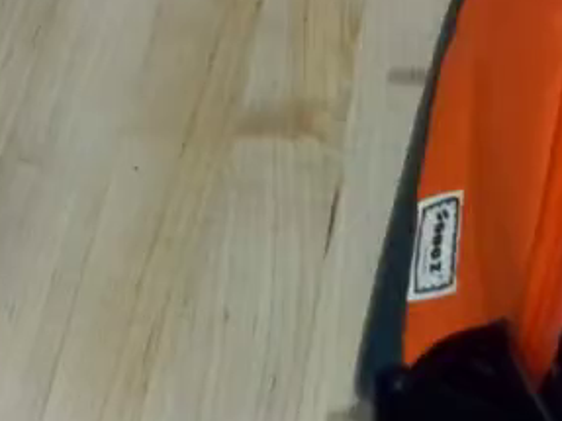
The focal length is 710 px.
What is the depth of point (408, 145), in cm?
30.3
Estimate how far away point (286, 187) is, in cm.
29.4
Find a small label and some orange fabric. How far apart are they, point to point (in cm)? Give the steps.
Small label: at (433, 269), depth ~ 21.1 cm
Orange fabric: at (555, 63), depth ~ 19.6 cm
Gap in the image plane ~ 6.4 cm
Depth gap = 21.1 - 19.6 = 1.5 cm
Straight-line distance = sqrt(gap in the image plane**2 + depth gap**2) = sqrt(6.4**2 + 1.5**2) = 6.6 cm
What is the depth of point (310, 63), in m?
0.315
